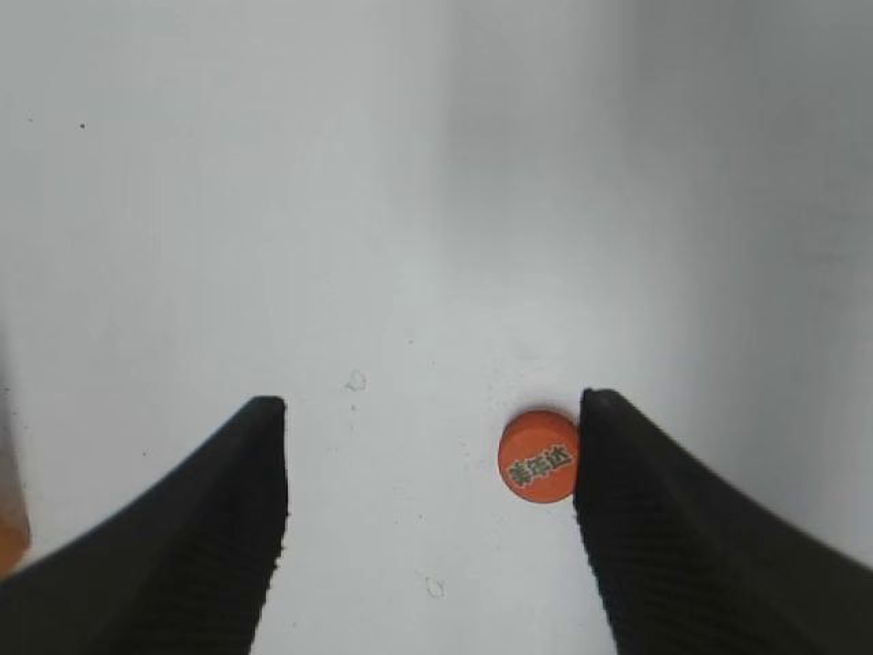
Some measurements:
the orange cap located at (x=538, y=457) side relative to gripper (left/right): right
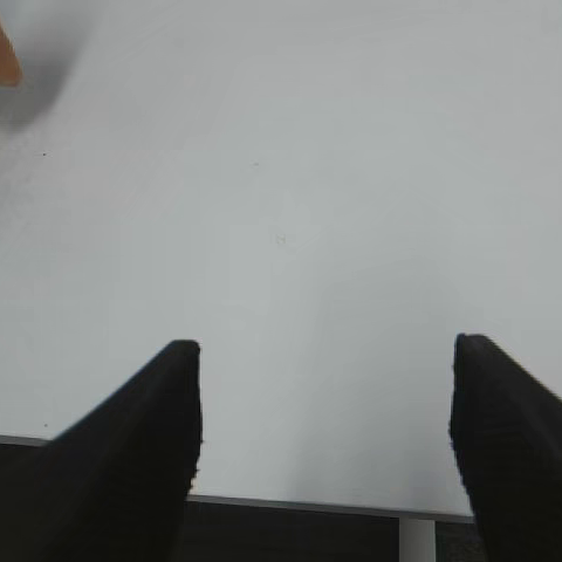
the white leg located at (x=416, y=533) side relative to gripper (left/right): right
